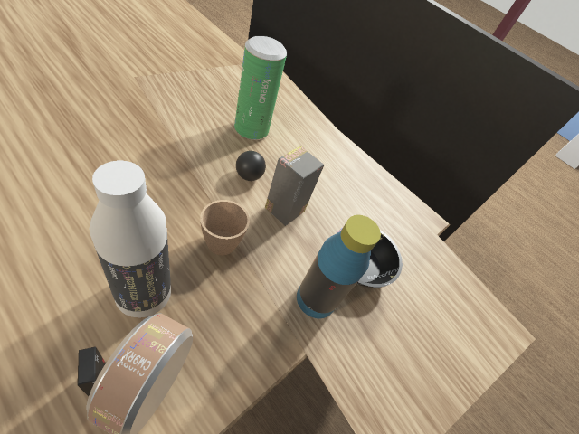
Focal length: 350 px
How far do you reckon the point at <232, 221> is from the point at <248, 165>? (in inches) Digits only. 3.3
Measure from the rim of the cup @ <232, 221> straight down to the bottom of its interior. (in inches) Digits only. 1.7
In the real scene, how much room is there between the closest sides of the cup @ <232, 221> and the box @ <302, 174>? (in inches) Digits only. 2.0
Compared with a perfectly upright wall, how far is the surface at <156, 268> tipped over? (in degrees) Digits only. 0
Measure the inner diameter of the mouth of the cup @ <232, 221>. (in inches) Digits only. 1.8
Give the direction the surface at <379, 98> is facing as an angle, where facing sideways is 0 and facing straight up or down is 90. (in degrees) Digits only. 0
